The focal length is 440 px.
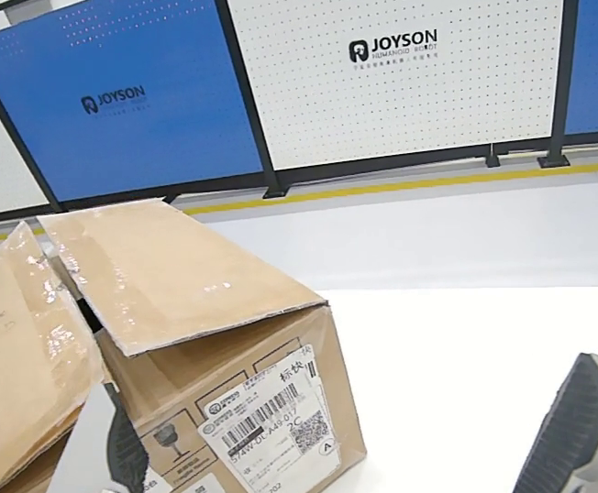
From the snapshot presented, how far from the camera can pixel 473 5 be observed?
2.037 m

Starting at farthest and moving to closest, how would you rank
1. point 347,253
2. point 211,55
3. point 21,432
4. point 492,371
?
point 211,55, point 347,253, point 492,371, point 21,432

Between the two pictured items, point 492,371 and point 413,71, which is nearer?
point 492,371

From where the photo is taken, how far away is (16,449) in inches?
8.35

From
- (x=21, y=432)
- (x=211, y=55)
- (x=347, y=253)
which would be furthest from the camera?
(x=211, y=55)

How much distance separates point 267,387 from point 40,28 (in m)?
2.769

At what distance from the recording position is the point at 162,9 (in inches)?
90.95

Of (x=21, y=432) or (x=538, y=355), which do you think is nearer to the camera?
(x=21, y=432)

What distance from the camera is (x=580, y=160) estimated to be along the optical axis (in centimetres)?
210.2

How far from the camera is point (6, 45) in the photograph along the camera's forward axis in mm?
2558

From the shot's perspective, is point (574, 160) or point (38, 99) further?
point (38, 99)

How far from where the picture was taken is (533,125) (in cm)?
217.3

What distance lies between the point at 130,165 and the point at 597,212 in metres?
2.410

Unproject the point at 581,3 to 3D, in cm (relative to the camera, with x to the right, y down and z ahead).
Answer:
(117.8, -104.0, 191.2)

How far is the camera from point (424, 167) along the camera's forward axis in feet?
7.906

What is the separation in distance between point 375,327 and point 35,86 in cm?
274.9

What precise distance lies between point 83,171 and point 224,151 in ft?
2.886

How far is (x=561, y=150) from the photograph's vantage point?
7.171 feet

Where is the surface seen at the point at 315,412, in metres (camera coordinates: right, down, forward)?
(0.008, 0.121, 0.301)

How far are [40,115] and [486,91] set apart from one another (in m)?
2.335

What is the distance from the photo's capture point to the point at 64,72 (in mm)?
2563

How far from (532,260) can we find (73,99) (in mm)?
2421

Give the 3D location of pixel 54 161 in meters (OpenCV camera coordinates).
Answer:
(-1.418, -0.454, 2.841)
